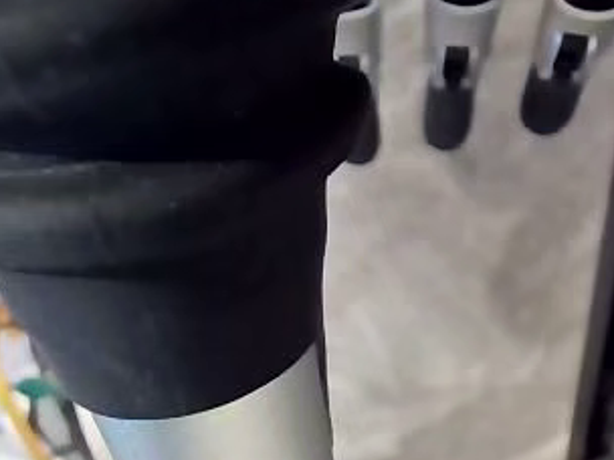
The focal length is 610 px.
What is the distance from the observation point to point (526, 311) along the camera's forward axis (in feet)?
0.916

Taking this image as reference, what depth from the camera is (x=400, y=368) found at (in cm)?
26.8

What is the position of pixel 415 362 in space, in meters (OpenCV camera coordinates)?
(0.049, 0.060, 0.269)

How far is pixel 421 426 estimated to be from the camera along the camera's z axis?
29.4 cm

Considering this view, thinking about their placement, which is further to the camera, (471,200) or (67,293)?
(471,200)

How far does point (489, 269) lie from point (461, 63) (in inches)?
4.95

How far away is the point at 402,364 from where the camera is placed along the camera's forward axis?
26.7cm

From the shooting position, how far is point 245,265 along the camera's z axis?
0.210 ft

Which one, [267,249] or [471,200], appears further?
[471,200]

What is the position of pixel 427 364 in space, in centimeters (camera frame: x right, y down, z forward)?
(5.5, 6.2, 27.3)

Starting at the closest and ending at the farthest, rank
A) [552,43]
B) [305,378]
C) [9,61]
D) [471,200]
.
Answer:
[9,61] < [305,378] < [552,43] < [471,200]

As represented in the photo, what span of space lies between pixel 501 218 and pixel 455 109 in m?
0.090

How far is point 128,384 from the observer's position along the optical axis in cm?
6.9

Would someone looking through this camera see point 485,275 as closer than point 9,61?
No

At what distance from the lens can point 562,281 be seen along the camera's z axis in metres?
0.278

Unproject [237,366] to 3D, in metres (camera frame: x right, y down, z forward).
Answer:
(-0.007, 0.015, 0.069)

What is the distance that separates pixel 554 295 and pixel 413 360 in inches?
3.05

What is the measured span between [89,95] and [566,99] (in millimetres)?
138

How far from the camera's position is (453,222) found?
0.238 meters

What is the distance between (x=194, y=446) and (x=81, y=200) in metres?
0.032

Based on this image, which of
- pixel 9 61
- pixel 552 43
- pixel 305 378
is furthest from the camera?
pixel 552 43

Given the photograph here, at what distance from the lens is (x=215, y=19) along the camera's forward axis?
5.2 cm
